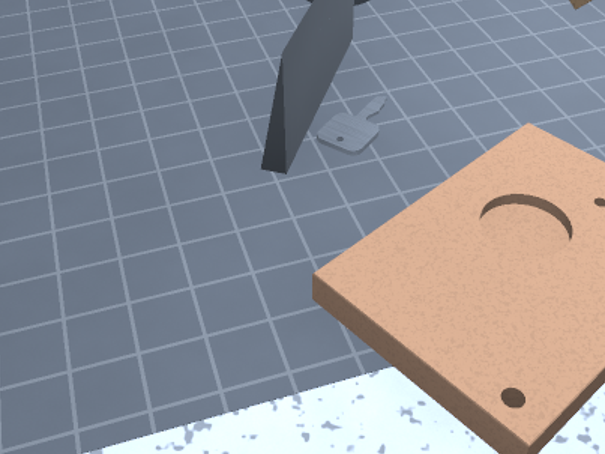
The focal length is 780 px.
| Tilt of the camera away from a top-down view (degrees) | 45 |
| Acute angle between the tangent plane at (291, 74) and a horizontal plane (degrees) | 90 |
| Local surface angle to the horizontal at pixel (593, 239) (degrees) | 0 |
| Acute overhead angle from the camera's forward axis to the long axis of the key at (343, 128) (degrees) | 35 |
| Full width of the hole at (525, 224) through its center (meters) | 0.04 |
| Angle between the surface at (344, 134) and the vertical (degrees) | 88 |
